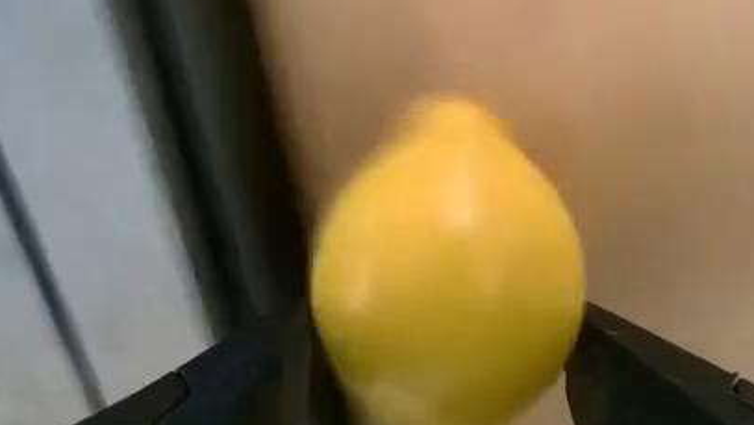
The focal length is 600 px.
Distance from the claw tips to the yellow toy lemon @ <449, 283> is estimated at 3.2 centimetres.
